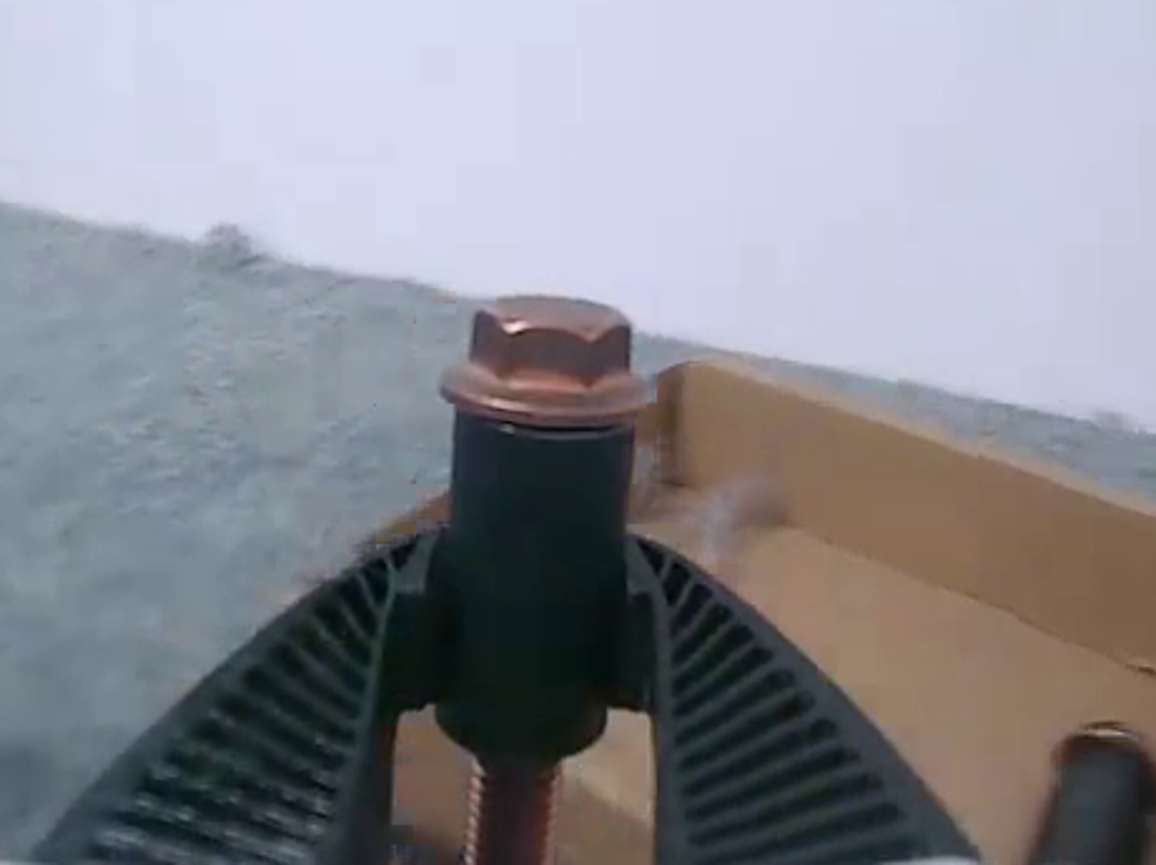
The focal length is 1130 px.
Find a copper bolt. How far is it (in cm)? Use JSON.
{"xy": [512, 798], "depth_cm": 12.6}
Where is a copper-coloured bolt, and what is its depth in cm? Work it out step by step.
Pixel: (552, 359)
Edges: (465, 362), (630, 362)
Size in the image = 630 - 465 = 165 px
Actual size ≈ 1.7 cm
Depth = focal length * actual size / size in the image = 1130 * 1.7 / 165 = 11.6 cm
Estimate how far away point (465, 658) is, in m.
0.121
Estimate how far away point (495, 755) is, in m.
0.122
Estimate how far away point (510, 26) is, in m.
0.517
